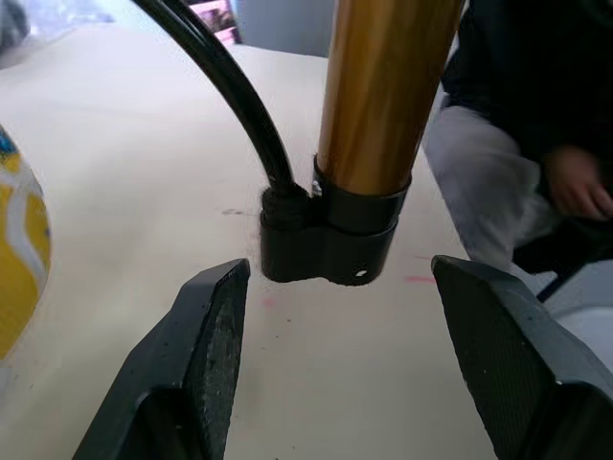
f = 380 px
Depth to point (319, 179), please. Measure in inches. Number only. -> 3.6
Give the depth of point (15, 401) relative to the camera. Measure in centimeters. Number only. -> 13.5
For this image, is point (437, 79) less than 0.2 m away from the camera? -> Yes.
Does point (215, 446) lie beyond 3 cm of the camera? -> Yes.
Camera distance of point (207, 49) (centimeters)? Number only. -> 7.2
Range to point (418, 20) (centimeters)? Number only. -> 6.7
